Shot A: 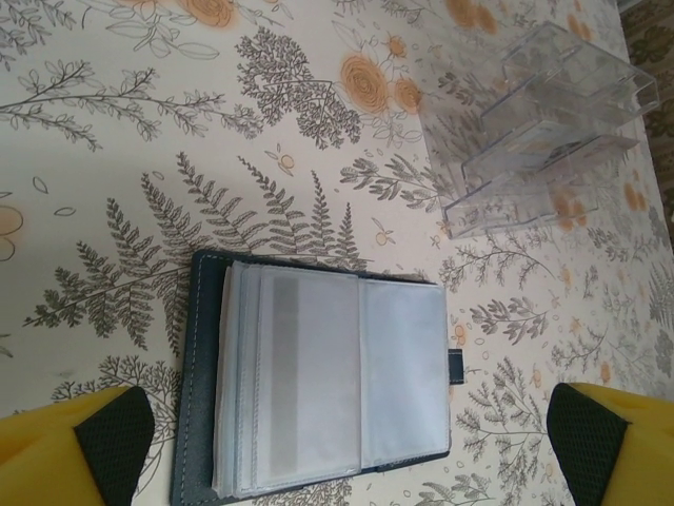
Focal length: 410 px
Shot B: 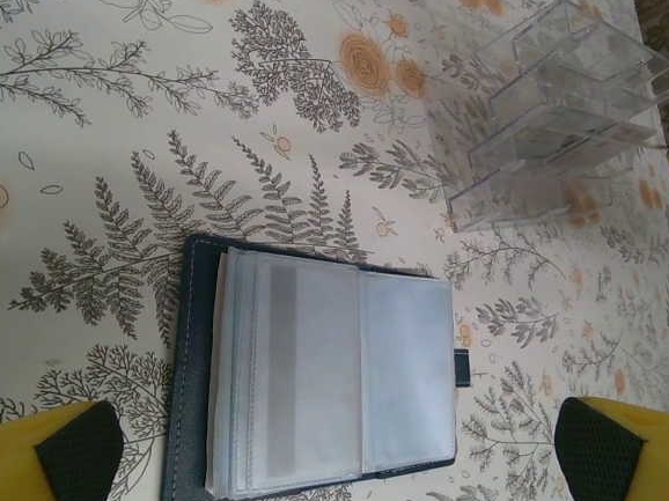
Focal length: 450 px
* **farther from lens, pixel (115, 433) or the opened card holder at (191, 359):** the opened card holder at (191, 359)
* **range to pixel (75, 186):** 0.162 m
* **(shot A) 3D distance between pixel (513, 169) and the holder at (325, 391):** 0.214 m
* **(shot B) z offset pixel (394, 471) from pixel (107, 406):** 0.128 m
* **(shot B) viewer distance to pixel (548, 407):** 0.326 m
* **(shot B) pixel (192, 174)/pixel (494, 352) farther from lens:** pixel (494, 352)
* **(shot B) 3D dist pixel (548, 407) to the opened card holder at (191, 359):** 0.271 m
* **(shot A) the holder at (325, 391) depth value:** 0.192 m
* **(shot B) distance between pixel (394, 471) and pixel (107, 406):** 0.167 m
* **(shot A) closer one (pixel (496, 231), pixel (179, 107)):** pixel (179, 107)
